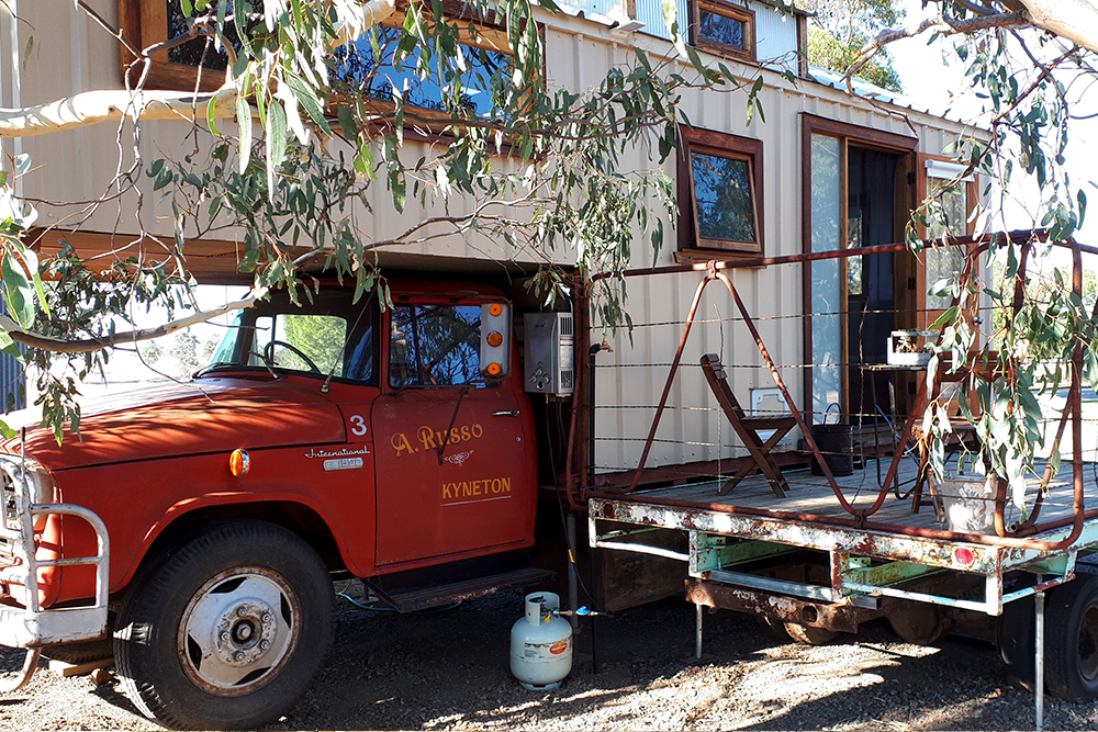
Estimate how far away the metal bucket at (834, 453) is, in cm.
678.9
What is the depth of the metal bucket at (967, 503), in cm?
444.1
